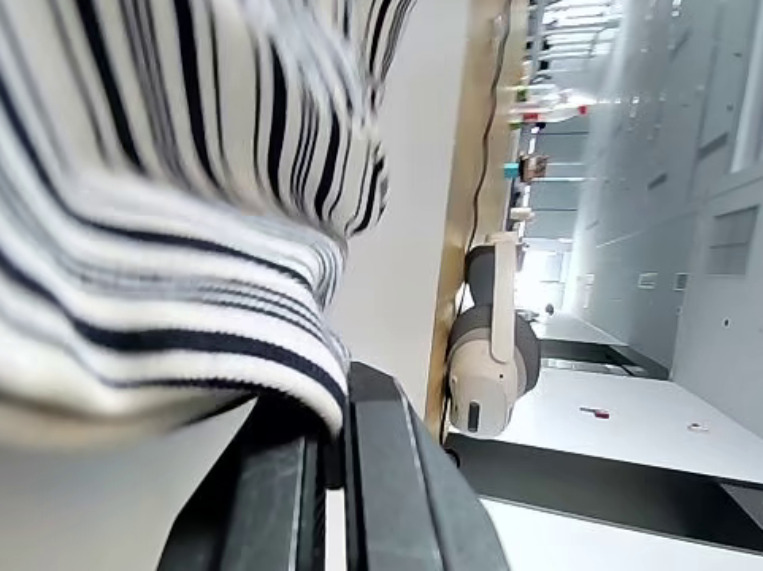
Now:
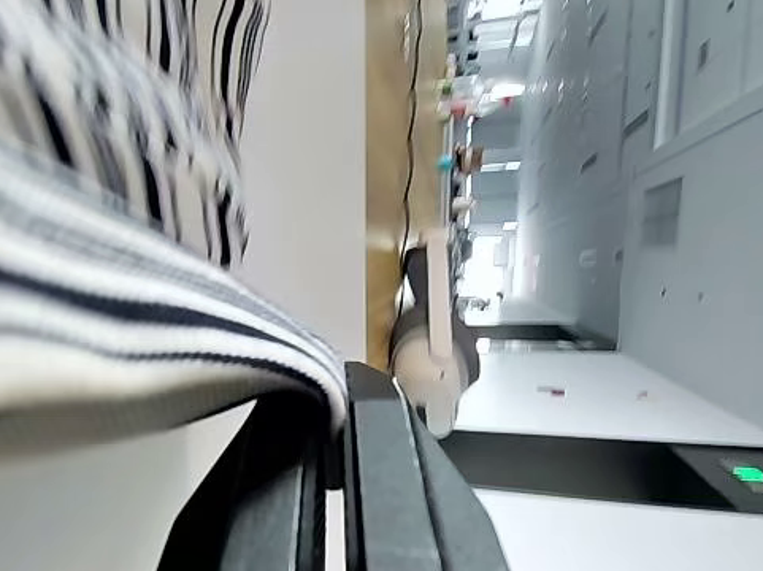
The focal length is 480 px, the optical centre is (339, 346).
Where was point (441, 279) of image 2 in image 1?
[507, 281]
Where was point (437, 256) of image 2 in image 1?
[504, 257]
